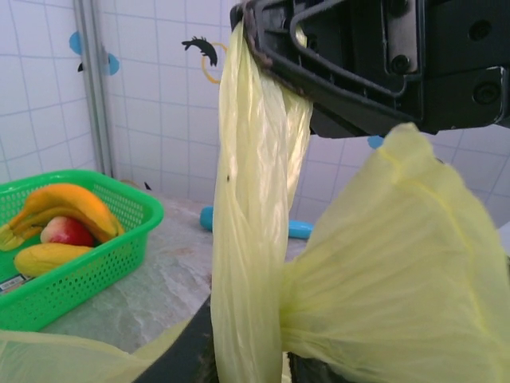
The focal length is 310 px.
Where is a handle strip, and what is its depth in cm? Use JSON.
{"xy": [253, 238], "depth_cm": 7.5}
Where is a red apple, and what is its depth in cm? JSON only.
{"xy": [67, 232], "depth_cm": 48.7}
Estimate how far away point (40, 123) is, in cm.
61.8
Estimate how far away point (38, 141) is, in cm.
62.4
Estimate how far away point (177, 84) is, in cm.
69.6
